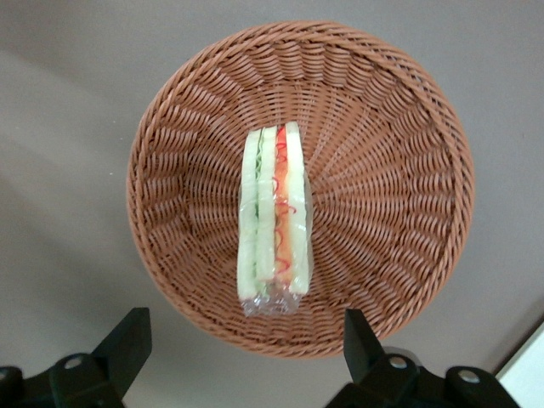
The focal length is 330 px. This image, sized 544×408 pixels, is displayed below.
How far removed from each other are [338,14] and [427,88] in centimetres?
10.9

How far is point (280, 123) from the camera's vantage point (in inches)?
11.85

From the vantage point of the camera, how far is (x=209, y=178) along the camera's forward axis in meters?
0.32

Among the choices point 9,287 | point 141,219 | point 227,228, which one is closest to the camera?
point 141,219

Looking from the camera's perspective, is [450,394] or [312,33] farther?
[312,33]

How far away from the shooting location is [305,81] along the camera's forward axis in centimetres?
29.7

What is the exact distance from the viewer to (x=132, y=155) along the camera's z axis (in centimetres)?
28.0

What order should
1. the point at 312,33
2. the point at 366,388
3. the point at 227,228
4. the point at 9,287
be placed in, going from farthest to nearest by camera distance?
the point at 9,287
the point at 227,228
the point at 312,33
the point at 366,388

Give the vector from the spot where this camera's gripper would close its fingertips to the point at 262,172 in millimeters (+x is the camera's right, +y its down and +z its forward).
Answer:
(3, -81, 93)

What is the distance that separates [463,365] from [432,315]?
73 mm

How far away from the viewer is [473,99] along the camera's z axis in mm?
300

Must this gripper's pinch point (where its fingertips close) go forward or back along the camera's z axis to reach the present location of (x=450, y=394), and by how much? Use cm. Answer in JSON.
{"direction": "back", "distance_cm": 7.0}

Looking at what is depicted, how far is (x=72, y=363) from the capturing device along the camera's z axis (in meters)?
0.10

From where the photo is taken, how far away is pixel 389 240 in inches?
12.60

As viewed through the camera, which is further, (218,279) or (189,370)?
(189,370)

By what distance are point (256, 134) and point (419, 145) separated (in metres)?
0.14

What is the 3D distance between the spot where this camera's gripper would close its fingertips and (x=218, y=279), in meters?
0.18

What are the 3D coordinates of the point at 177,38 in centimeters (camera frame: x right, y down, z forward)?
(-9.0, -15.8, 30.5)

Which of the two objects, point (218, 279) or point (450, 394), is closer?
point (450, 394)

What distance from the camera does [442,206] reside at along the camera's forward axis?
27.9cm

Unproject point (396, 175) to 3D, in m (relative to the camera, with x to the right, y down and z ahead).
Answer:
(0.114, -0.031, 0.308)

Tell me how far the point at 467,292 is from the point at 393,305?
0.339 ft

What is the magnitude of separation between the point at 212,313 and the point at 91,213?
0.555 feet

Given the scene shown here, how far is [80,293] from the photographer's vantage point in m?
0.38

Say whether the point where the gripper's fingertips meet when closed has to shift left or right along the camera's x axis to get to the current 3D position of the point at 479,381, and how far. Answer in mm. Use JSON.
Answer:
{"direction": "right", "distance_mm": 70}

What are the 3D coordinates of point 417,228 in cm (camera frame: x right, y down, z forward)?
(13.3, 1.8, 30.4)

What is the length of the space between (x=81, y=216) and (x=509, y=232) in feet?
1.46
